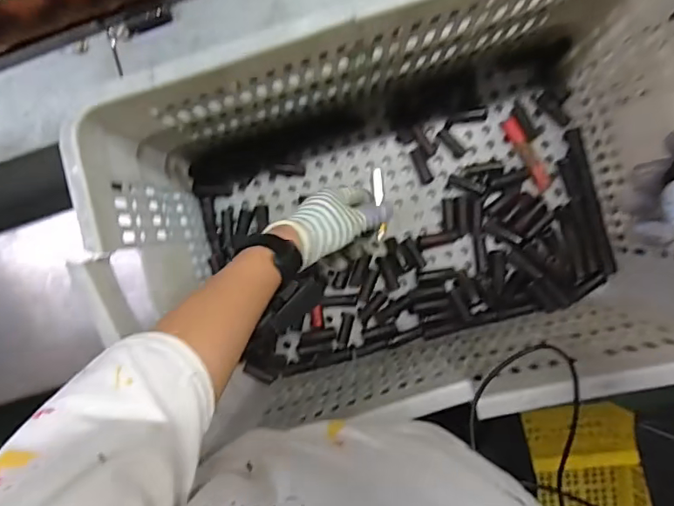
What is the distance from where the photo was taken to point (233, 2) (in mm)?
523

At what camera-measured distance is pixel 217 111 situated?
1.702 feet

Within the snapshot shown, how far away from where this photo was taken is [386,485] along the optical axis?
11.12 inches

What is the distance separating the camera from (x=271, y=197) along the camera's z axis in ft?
2.266

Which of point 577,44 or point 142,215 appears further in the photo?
point 577,44

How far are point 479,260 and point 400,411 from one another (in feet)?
0.985

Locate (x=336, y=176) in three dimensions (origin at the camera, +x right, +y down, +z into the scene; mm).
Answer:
(-4, -100, 689)

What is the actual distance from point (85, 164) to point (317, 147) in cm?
32.5

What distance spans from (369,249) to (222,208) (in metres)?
0.203

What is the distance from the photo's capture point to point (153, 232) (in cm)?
54.4

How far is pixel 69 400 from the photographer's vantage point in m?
0.295

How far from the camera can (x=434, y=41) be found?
0.510m

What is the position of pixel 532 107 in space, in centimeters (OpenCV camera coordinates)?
(24.0, -18.0, 67.2)

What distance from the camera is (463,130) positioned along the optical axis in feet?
2.246

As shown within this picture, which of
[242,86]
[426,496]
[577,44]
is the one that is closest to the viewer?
[426,496]

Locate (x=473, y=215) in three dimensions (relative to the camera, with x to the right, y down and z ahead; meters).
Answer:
(0.171, -0.046, 0.674)

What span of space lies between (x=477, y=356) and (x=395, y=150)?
0.931 ft

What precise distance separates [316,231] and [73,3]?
317 millimetres

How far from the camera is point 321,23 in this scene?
0.417 meters

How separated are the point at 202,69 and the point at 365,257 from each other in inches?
13.24

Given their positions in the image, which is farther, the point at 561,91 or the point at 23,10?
the point at 561,91

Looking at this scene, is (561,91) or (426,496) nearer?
(426,496)

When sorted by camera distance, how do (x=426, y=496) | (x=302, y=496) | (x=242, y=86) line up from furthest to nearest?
1. (x=242, y=86)
2. (x=426, y=496)
3. (x=302, y=496)
